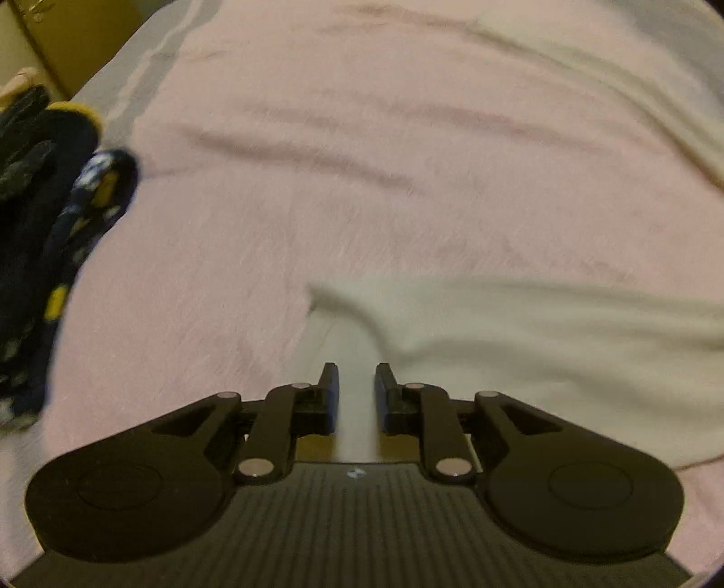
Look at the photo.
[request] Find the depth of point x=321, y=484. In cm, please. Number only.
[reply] 5.8
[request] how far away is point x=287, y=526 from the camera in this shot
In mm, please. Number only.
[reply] 46
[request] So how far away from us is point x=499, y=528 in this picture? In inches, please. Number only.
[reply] 1.7
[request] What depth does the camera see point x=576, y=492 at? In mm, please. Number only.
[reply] 46
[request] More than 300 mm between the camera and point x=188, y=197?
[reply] No
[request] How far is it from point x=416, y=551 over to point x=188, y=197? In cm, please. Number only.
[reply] 23.8
